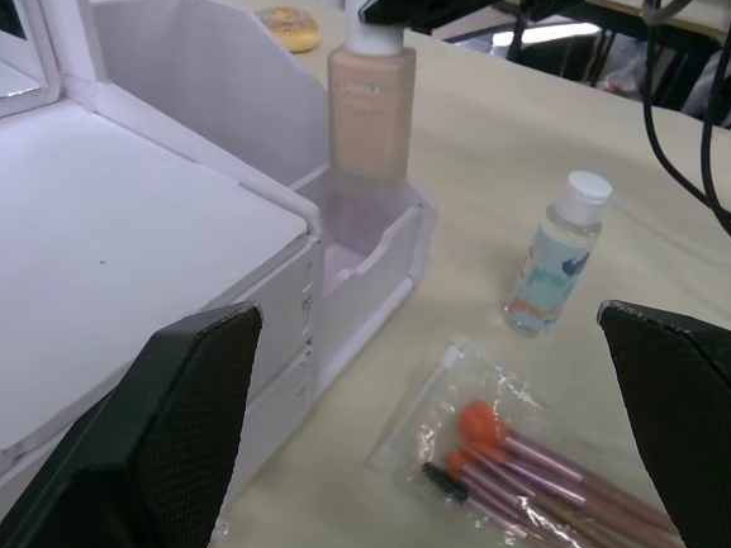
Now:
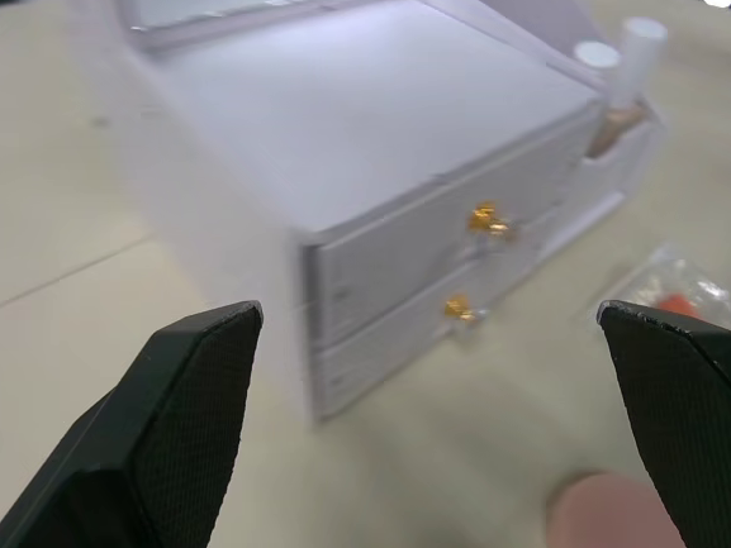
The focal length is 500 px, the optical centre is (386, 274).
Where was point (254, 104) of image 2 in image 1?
out of view
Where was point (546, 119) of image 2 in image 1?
[219, 285]
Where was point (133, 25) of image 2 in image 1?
out of view
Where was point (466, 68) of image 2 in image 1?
[125, 211]
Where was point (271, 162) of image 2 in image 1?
out of view
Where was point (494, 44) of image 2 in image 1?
[180, 164]
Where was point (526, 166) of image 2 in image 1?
hidden
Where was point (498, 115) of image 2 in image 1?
[146, 292]
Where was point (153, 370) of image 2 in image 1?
on the gripper
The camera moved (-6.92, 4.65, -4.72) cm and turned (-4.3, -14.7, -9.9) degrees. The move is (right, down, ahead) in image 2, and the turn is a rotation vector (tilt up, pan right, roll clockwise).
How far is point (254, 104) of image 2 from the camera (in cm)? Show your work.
Same point in image 1: out of view, so can't triangulate
Depth ≈ 18.3 cm
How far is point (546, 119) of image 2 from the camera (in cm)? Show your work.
Same point in image 1: (219, 285)
Lens distortion: small
With the camera's turn undone = (219, 285) rotated by (4.3, 14.7, 9.9) degrees = (356, 231)
Parallax in x = 356 − 546 = -190 px
Pixels from centre = 356 − 386 = -30 px
Depth = (focal length × move right − pixels from centre × move ahead) / parallax = (500 × (-6.92) − (-30) × (-4.72)) / (-190) = (-3460 − 141.6) / (-190) = -3601.6 / (-190) = 19.0 cm
